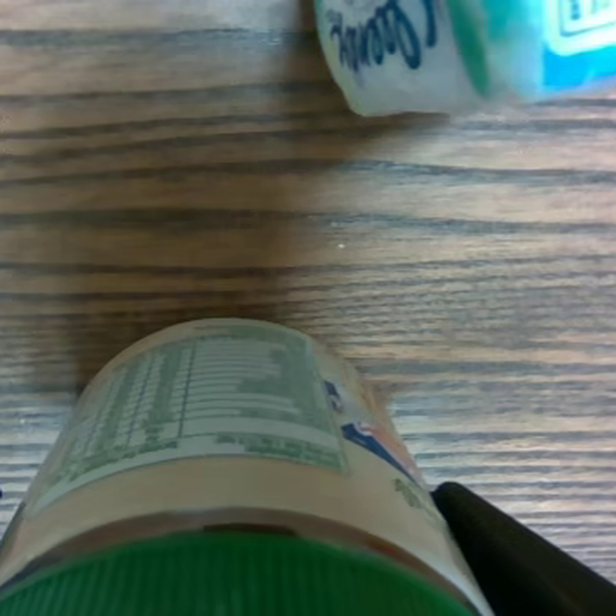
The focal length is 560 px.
The lid vs. the teal packet — which is nearer the gripper?
The lid is nearer.

